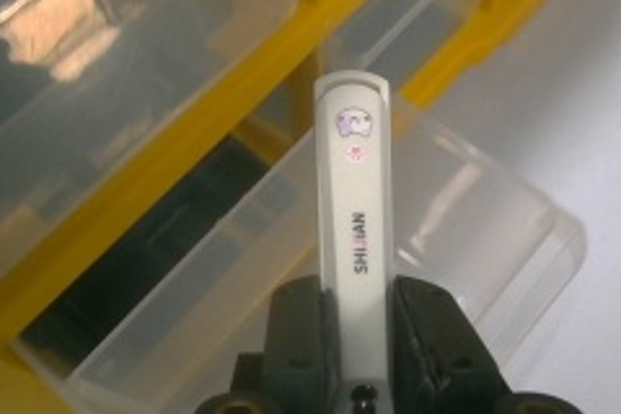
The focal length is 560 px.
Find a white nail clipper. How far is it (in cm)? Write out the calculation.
Pixel: (350, 91)
Edges: (321, 251), (391, 250)
Span in pixels = √((391 − 321)² + (251 − 250)²) = 70 px
Real span ≈ 1.3 cm
Depth = focal length × real span ÷ span in pixels = 560 × 1.3 ÷ 70 = 10.4 cm
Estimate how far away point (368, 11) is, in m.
0.167
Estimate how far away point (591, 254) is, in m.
0.248
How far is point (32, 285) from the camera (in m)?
0.126
